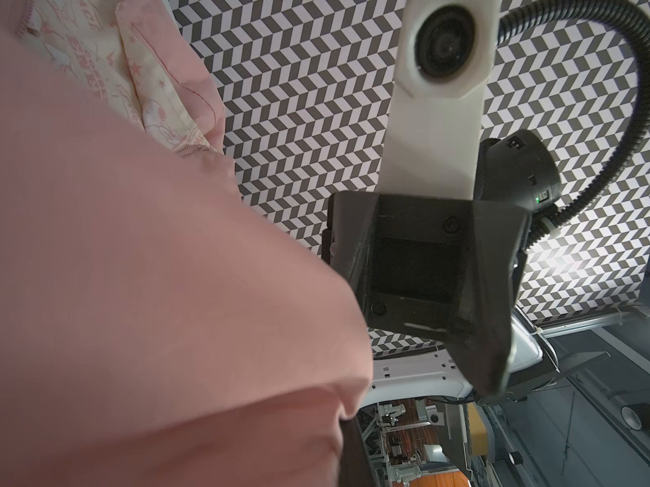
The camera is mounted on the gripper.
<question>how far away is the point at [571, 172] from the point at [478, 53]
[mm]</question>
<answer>Estimated: 643 mm.</answer>
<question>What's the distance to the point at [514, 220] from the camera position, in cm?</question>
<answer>The point at [514, 220] sits about 10.4 cm away.</answer>
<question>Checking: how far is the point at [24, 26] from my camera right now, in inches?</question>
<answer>It's 8.7 in away.</answer>
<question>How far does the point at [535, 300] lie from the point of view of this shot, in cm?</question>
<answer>I'd say 67.9 cm.</answer>
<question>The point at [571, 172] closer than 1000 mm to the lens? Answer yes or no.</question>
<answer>Yes</answer>
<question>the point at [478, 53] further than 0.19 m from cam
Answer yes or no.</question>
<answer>No</answer>
